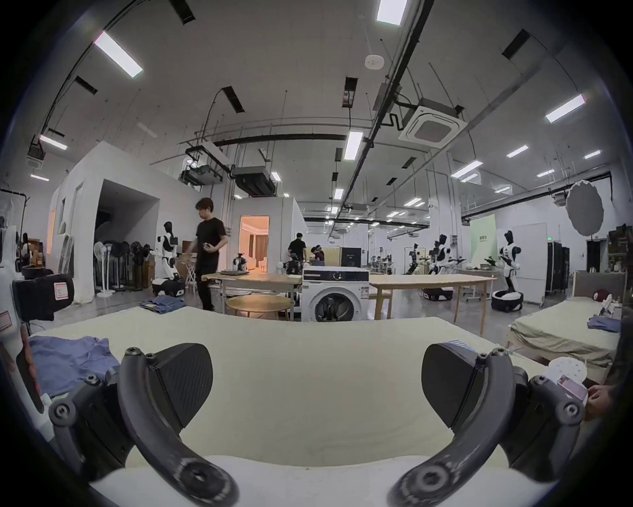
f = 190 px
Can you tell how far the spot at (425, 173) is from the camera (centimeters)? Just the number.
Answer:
653.6
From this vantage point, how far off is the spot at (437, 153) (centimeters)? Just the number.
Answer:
443.5
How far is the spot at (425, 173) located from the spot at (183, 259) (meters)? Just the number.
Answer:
9.059
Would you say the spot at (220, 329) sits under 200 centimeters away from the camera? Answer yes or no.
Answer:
yes
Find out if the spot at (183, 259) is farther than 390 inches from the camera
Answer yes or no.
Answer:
no
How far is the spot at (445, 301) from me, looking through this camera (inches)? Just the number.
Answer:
143.1
